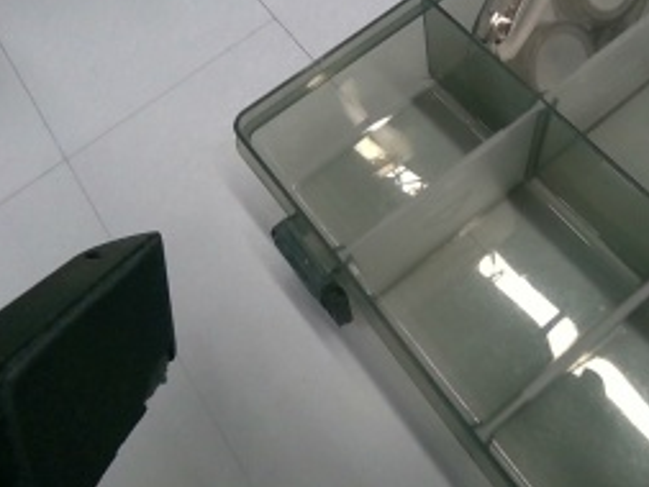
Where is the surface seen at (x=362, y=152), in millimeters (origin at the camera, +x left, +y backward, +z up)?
(-13, -183, 30)

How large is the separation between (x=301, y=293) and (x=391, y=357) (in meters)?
0.03

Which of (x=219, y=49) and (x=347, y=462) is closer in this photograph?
(x=347, y=462)

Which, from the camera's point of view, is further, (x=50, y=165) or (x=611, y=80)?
(x=50, y=165)

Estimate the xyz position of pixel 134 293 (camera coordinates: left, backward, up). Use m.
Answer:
(0.026, -0.082, -0.007)

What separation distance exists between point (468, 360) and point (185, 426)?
83 millimetres

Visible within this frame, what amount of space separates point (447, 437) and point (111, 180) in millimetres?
142

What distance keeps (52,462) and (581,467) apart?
12.3 centimetres

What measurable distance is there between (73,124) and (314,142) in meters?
0.10

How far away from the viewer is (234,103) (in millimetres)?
204

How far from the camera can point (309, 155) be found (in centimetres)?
18.6

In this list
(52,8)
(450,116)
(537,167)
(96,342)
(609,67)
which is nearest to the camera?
(96,342)

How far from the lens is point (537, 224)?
0.524 feet

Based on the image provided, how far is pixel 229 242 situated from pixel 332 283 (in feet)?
0.19

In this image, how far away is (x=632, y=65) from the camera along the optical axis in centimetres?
14.4

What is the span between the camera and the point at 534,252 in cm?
15.7

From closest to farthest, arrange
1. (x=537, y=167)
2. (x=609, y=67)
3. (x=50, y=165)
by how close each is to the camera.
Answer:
(x=609, y=67) < (x=537, y=167) < (x=50, y=165)

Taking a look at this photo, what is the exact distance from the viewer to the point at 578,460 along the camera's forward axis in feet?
0.45

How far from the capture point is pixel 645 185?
0.514 feet

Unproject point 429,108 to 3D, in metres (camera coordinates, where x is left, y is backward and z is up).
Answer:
(-0.035, -0.182, 0.045)

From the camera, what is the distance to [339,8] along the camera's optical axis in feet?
0.68

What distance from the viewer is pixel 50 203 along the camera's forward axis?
20.7 centimetres

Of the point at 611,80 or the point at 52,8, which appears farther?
the point at 52,8
